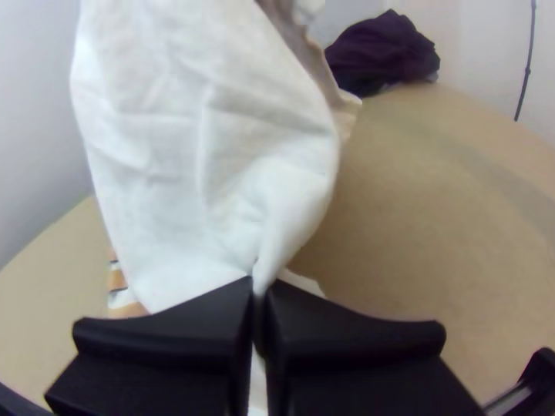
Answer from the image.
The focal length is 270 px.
The spot at (349, 200) or the spot at (398, 75), which one's closer? Answer in a sentence. Answer: It looks like the spot at (349, 200) is nearer.
Which one's nearer, the spot at (434, 109) or the spot at (416, 283)? Answer in a sentence. Answer: I'd say the spot at (416, 283).
From where this photo was taken, how far away is the spot at (89, 189)? Answer in a sentence. Answer: I'd estimate 0.515 metres.
depth of the spot at (430, 274)
Tell me briefly. Answer: Close to 0.228 metres.
I need the actual distance from the spot at (398, 75) to the spot at (430, 274), not the on-screen one. Answer in a sentence. Answer: It's about 0.430 metres.
How far off is the spot at (91, 300) from whoever took this picture? Tell me briefly. Answer: About 0.261 metres.
Roughly how far is the spot at (416, 283) from the spot at (91, 300) in the actual scene? Tell me briefly. Answer: About 0.374 metres.
